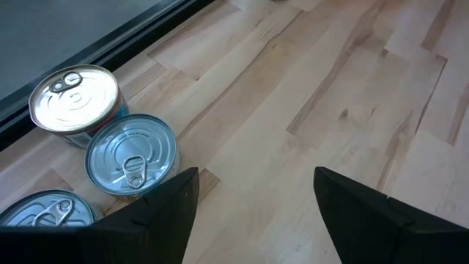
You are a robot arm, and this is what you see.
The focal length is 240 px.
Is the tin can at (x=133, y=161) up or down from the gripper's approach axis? To aim directly at the tin can at (x=133, y=161), the end effector must shift, in its own frame, down.
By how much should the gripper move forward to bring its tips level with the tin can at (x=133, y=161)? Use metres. Along where the gripper points, the separation between its tips and the tin can at (x=133, y=161) is 0.10 m.
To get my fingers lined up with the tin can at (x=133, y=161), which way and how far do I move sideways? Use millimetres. Relative to the jaws, the side-to-side position of the tin can at (x=133, y=161) is 108 mm left.
